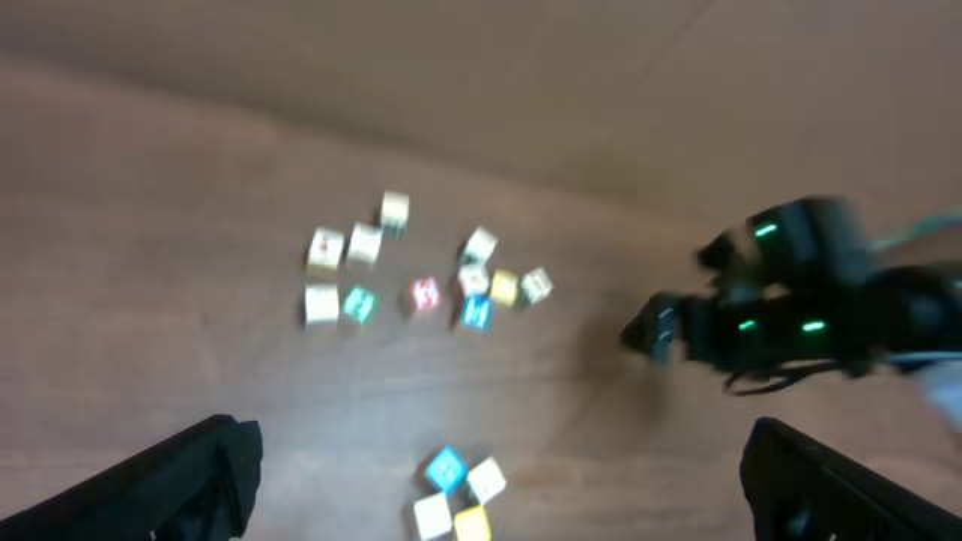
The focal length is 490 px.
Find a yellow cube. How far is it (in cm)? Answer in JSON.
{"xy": [466, 519], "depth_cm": 44.3}
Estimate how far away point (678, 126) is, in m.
0.618
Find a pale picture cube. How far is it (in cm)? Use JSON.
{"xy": [432, 511], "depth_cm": 43.5}
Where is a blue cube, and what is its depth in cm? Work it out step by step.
Location: (445, 472)
Endpoints: (433, 484), (459, 457)
Span in pixels = sqrt((459 - 433)^2 + (484 - 457)^2) = 37 px
True span: about 3.4 cm
Depth = focal length * true span / span in pixels = 490 * 3.4 / 37 = 45.0 cm
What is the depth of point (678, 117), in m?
0.605
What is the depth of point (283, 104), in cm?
58.2
